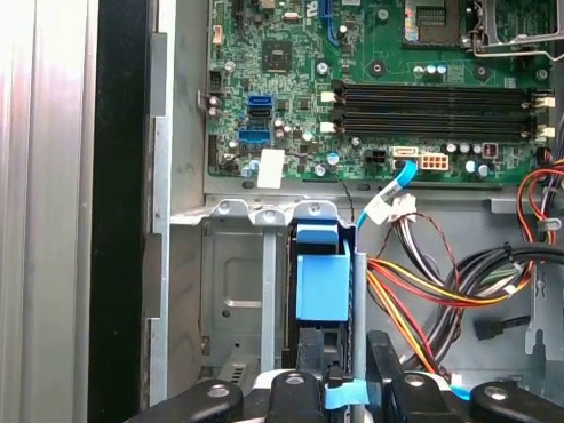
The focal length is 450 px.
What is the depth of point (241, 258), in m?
0.34
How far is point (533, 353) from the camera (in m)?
0.34
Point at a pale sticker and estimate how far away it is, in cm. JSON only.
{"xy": [273, 157], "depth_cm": 26.6}
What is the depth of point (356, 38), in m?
0.33
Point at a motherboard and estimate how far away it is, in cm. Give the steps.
Pixel: (380, 25)
Edge pixels: (211, 31), (549, 43)
Size in pixels = √((549 - 211)² + (43 - 31)²) = 338 px
True size ≈ 23.8 cm
Distance = focal length · true size / size in pixels = 450 · 23.8 / 338 = 31.7 cm
